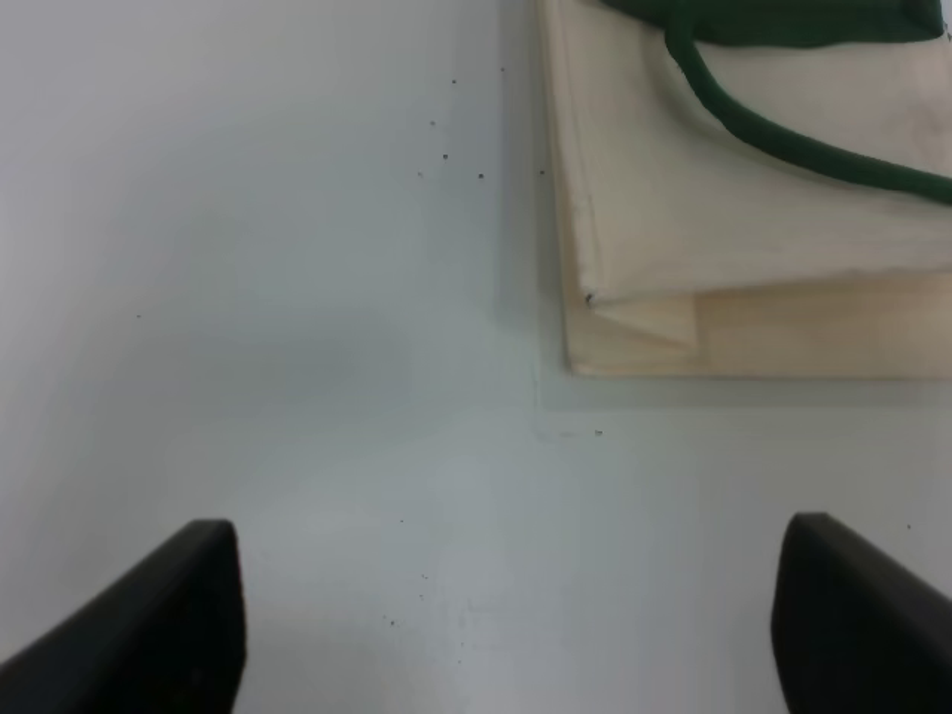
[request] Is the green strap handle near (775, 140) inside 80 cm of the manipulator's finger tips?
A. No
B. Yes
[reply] B. Yes
